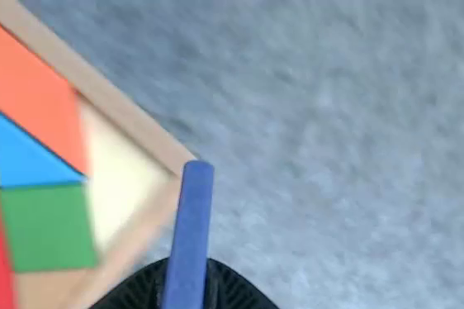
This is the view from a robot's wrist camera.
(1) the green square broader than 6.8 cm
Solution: Nope
